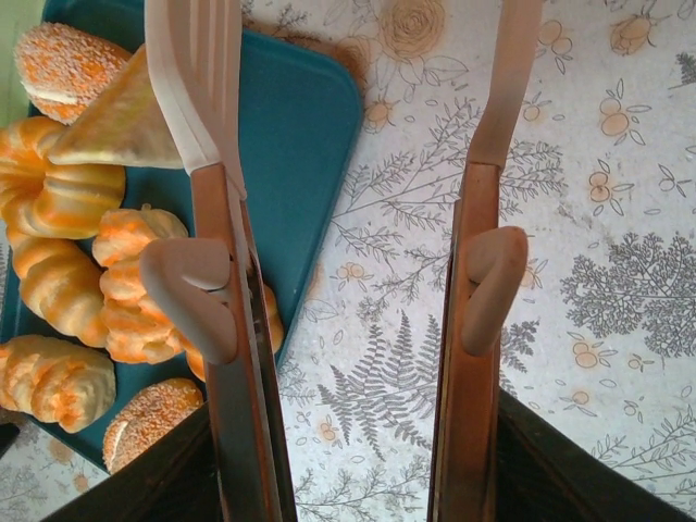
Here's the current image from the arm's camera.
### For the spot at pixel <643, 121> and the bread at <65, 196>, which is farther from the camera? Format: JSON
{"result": "bread at <65, 196>"}

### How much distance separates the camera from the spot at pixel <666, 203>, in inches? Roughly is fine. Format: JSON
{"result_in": 9}

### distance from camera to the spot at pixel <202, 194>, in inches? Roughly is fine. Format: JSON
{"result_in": 3}

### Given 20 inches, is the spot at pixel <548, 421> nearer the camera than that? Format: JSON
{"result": true}

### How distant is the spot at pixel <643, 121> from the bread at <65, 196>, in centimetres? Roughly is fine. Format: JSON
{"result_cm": 36}

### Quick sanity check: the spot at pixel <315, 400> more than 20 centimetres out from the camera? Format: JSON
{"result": true}

